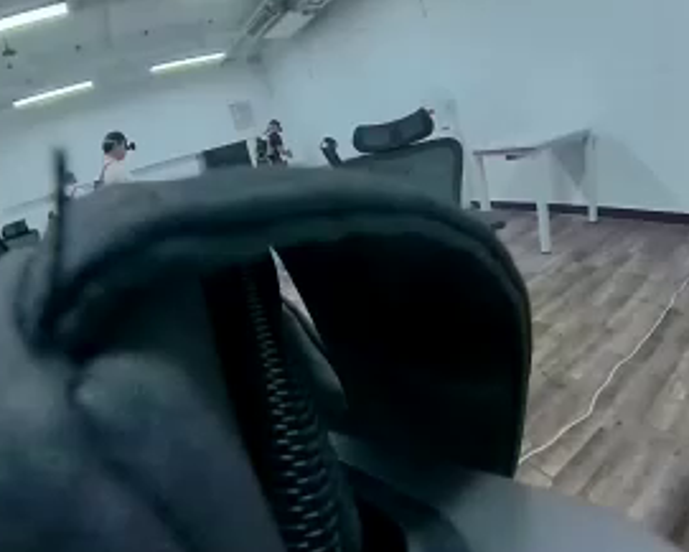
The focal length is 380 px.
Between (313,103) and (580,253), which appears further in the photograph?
(313,103)

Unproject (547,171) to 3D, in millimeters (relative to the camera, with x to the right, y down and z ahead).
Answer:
(1884, -893, 3394)

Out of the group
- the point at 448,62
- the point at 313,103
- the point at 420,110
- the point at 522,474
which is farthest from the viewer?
the point at 313,103

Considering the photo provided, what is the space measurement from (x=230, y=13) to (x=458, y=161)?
548.7 cm

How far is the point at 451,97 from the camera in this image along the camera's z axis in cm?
390.5

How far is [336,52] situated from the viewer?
16.474 feet

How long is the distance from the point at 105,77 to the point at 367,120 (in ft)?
13.705

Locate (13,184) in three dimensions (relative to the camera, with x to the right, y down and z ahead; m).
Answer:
(-5.251, -1.388, 4.589)

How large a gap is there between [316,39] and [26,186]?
530.2cm

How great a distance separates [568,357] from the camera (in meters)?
1.678

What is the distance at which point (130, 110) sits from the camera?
17.064ft

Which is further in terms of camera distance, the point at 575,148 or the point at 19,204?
the point at 19,204

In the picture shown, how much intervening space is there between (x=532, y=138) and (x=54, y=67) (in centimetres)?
616.7

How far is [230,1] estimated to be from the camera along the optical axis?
461.6 centimetres

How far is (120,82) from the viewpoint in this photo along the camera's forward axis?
4.991m

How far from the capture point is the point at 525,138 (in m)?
2.774

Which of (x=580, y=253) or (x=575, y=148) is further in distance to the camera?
(x=575, y=148)

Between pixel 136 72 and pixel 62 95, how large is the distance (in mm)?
1303

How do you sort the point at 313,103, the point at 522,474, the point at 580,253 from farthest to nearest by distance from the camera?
the point at 313,103 > the point at 580,253 > the point at 522,474

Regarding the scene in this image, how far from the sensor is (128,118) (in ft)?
17.102

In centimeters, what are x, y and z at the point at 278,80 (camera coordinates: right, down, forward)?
(-103.2, -338.0, 605.3)

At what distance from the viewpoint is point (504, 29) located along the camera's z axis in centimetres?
309.4

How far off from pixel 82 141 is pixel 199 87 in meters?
2.189
